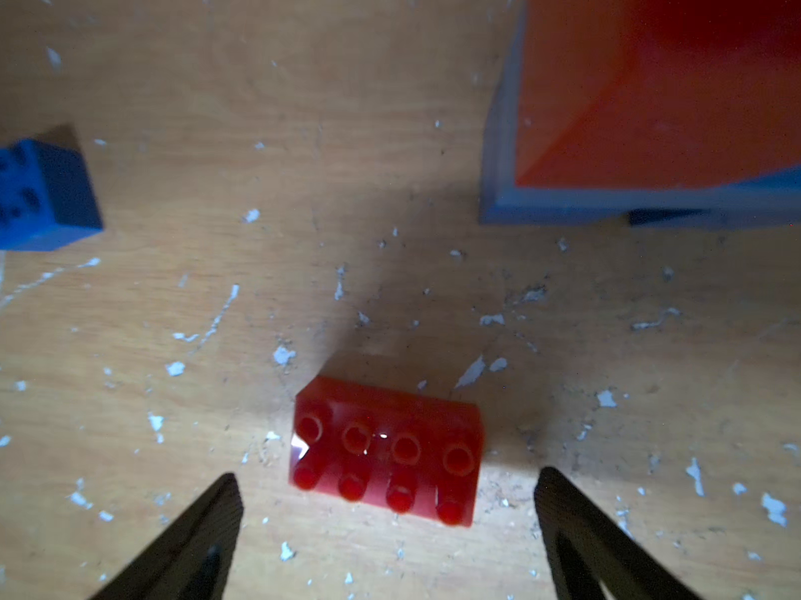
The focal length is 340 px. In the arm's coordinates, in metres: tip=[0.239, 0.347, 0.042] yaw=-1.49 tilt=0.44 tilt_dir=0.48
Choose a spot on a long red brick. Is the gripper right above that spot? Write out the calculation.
Long red brick: pixel (388, 451)
Going straight down, the gripper lands at: (390, 460)
Offset right in the image: about -0.001 m
Offset up in the image: about 0.003 m
Image right, in the arm's axes = (cos(yaw), sin(yaw)) = (cos(-1.49), sin(-1.49)) = (0.081, -0.997)
Image up, in the arm's axes = (-sin(yaw), cos(yaw)) = (0.997, 0.081)
Move = offset right * image right + offset up * image up = -0.001 * (0.081, -0.997) + 0.003 * (0.997, 0.081) = (0.003, 0.001) m
New position = tip + move = (0.239, 0.347) + (0.003, 0.001) = (0.242, 0.348) m
Length of the move = sqrt(0.003^2 + 0.001^2) = 0.003 m
Lined up (within 0.02 m)? 0.003 < 0.02, so yes
